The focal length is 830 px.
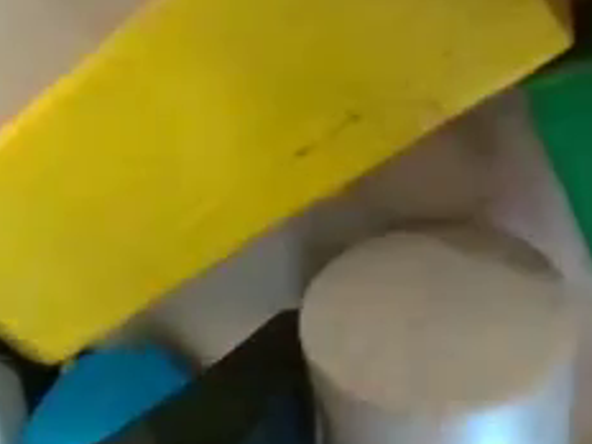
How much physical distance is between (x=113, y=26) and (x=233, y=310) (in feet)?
0.140

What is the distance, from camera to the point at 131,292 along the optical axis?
10.1 centimetres

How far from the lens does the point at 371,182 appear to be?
0.330 ft

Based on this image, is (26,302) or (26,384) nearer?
(26,302)

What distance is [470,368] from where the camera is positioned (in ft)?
0.273

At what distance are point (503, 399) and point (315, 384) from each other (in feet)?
0.067

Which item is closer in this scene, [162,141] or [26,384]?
[162,141]

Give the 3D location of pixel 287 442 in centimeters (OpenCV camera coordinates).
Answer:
(-0.1, 2.2, 8.4)

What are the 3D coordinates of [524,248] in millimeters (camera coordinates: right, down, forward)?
(27, 3, 95)

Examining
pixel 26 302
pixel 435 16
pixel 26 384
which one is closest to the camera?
pixel 435 16

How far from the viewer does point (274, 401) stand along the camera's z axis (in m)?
0.080

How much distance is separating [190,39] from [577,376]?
71 mm

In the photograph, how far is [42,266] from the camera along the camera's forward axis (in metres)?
0.102

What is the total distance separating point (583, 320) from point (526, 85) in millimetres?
45

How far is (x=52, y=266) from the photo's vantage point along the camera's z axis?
102mm

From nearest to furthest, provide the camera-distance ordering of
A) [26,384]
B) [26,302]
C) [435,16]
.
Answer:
1. [435,16]
2. [26,302]
3. [26,384]

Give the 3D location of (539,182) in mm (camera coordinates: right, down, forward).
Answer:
(29, -5, 94)

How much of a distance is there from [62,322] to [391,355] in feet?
0.143

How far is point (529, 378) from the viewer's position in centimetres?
8.1

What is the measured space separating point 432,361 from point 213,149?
1.21 inches

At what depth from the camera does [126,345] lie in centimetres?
12.8

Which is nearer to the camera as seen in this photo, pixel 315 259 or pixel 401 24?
pixel 401 24

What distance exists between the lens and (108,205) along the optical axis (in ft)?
0.308
